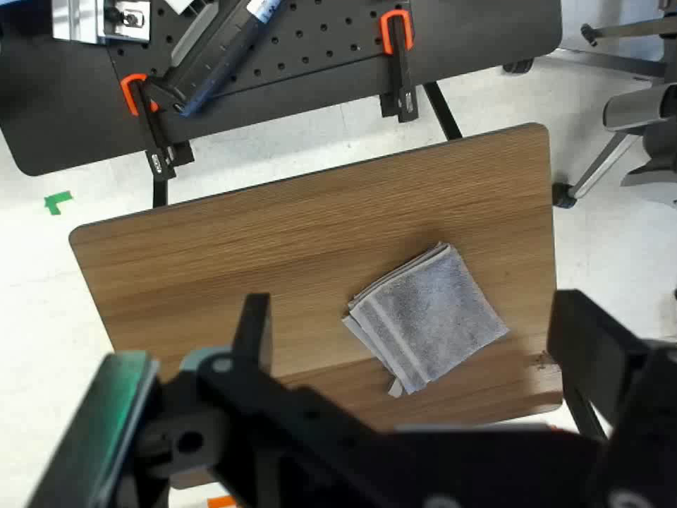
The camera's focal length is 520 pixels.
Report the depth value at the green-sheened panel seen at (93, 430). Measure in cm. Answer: 9.1 cm, roughly.
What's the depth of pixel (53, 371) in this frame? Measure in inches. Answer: Roughly 61.7 in from the viewpoint.
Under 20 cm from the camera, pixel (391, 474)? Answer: Yep.
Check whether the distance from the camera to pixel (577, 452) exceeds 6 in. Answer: Nope.
